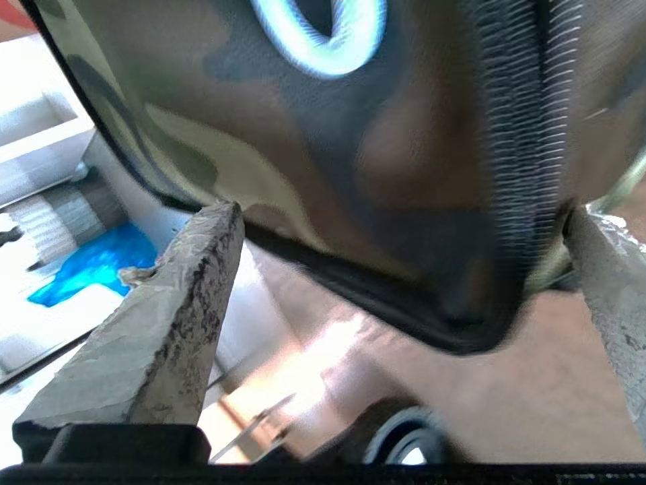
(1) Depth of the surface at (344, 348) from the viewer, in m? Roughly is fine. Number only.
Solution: 0.71
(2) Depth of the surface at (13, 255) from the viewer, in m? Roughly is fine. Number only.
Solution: 2.13
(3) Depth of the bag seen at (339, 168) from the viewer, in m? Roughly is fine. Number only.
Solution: 0.15
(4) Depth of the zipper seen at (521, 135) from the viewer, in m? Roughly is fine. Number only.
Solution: 0.09
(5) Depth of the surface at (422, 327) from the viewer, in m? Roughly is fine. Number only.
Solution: 0.15
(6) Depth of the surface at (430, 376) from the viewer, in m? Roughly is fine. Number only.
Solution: 0.53
